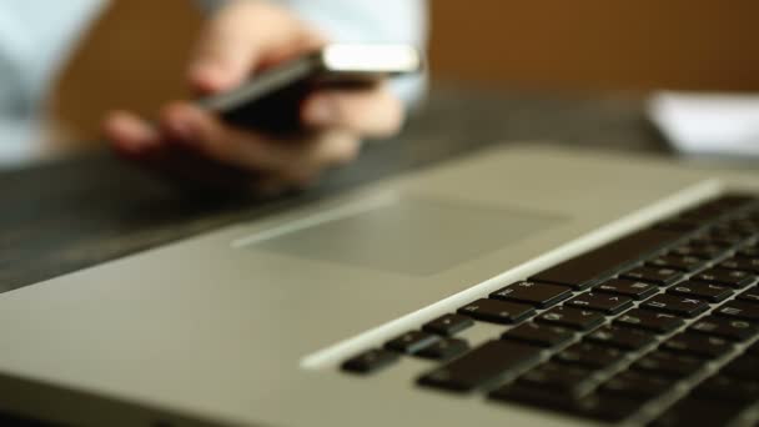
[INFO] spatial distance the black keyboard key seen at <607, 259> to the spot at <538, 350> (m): 0.100
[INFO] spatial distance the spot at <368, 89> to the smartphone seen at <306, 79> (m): 0.091
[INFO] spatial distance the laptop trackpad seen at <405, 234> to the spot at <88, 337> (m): 0.164
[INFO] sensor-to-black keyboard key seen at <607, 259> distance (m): 0.567
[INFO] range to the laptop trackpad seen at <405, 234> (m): 0.625
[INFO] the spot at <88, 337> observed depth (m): 0.499
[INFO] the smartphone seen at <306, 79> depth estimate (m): 0.681
